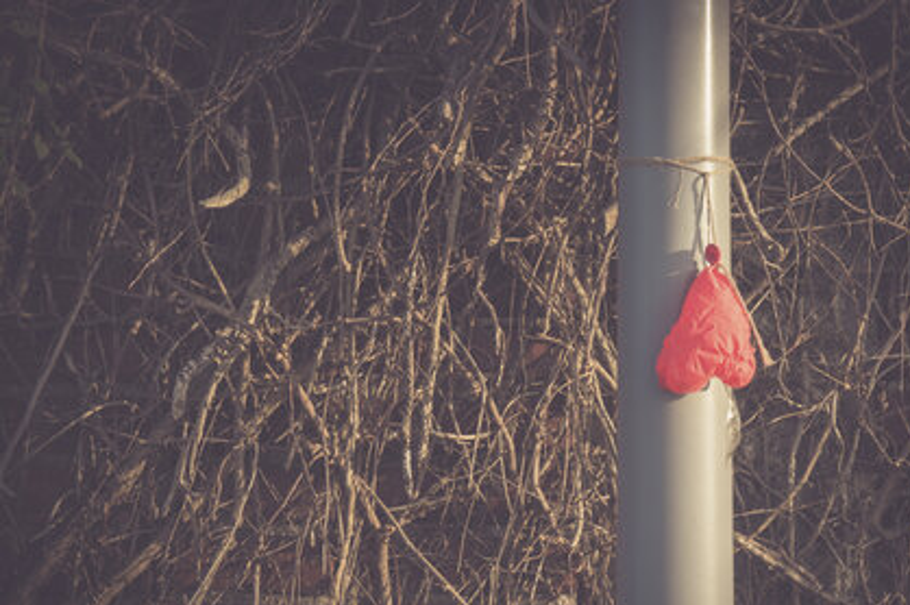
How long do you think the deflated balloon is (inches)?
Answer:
4.9 in
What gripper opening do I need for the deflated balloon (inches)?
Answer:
3.0 in
